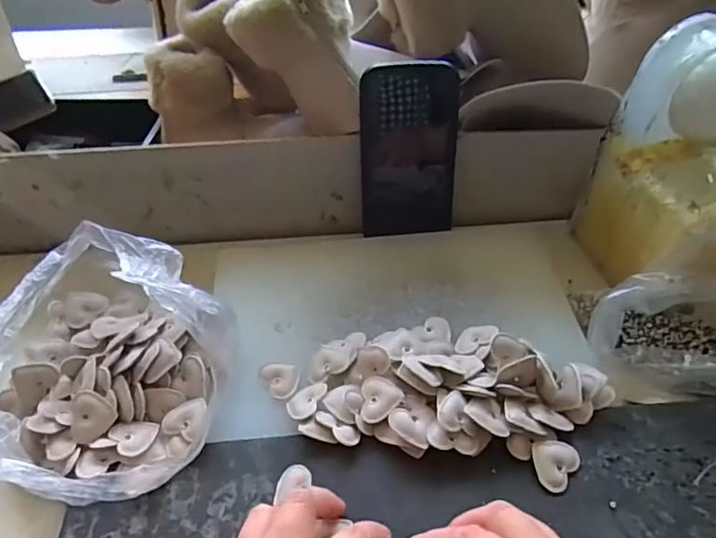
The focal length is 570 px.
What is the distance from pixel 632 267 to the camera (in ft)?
1.517

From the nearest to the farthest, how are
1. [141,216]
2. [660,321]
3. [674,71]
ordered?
1. [674,71]
2. [660,321]
3. [141,216]

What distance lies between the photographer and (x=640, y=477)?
1.207 feet

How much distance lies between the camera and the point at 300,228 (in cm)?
56.9

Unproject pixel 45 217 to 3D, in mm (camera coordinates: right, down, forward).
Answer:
(-292, -48, 535)

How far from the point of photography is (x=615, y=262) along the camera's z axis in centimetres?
48.3

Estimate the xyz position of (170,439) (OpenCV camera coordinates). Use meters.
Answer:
(-0.126, 0.115, 0.384)

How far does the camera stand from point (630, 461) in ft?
1.232

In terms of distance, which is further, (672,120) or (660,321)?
(660,321)

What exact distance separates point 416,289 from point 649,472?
213 mm

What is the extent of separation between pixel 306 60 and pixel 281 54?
0.025 metres

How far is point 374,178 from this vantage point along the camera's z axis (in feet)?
1.688

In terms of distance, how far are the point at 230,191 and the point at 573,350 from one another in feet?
1.062

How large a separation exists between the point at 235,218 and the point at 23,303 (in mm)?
202

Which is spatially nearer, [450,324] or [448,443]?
[448,443]

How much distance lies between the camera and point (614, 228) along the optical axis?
0.473 meters

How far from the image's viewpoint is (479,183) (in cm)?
51.8

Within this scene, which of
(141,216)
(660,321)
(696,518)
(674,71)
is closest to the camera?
(696,518)

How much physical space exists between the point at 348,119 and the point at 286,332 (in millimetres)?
198

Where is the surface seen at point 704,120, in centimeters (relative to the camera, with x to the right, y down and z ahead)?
(24.5, -10.5, 40.4)

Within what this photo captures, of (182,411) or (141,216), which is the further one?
(141,216)

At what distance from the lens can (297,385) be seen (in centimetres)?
42.1

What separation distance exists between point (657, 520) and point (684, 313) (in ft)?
0.637
